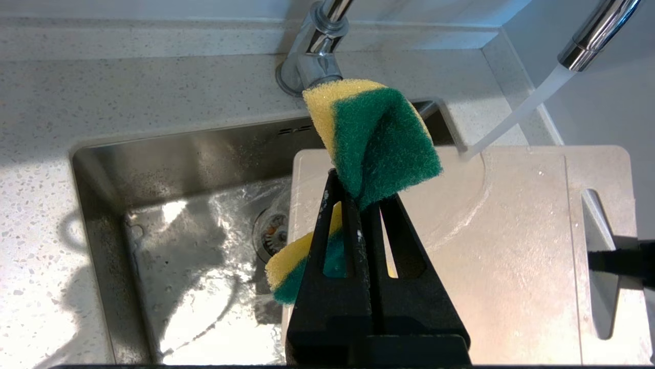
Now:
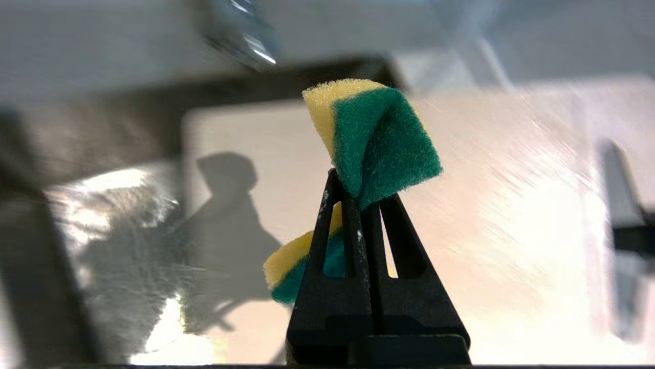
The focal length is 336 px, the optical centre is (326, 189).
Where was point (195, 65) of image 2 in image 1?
[278, 109]
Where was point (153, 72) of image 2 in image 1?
[243, 115]
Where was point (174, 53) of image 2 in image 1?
[261, 98]
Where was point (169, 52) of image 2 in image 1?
[257, 98]
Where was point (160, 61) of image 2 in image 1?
[249, 106]
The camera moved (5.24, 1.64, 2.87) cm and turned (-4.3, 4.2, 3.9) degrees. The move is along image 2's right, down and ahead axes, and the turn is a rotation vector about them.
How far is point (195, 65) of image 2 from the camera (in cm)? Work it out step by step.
Same point in image 1: (278, 109)
Lens distortion: small
Without the rotation = (278, 109) rotated by (4.3, -4.2, -3.9) degrees = (245, 85)
Parallax in x = 245 - 195 = 50 px
Pixels from centre = 245 - 326 = -81 px
Depth = (focal length * move right - pixels from centre * move ahead) / parallax = (336 * 5.24 - (-81) * 2.87) / 50 = (1760.64 - (-232.47)) / 50 = 1993.11 / 50 = 39.9 cm
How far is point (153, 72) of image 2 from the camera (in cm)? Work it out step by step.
Same point in image 1: (243, 115)
Lens distortion: small
Without the rotation = (243, 115) rotated by (4.3, -4.2, -3.9) degrees = (208, 93)
Parallax in x = 208 - 153 = 55 px
Pixels from centre = 208 - 326 = -118 px
Depth = (focal length * move right - pixels from centre * move ahead) / parallax = (336 * 5.24 - (-118) * 2.87) / 55 = (1760.64 - (-338.66)) / 55 = 2099.3 / 55 = 38.2 cm
